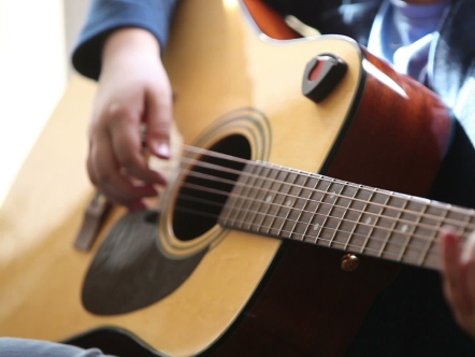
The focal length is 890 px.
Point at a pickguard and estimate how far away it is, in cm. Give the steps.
Location: (133, 268)
Opposite edges: (85, 306), (205, 250)
Size in pixels = √((205 − 85)² + (306 − 250)²) = 132 px
Actual size ≈ 17.5 cm
Depth = focal length × actual size / size in pixels = 890 × 17.5 / 132 = 118.0 cm
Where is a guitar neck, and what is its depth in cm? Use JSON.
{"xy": [368, 220], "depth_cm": 87.8}
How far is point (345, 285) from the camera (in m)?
1.00
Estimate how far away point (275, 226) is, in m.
0.98
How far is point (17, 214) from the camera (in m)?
1.41
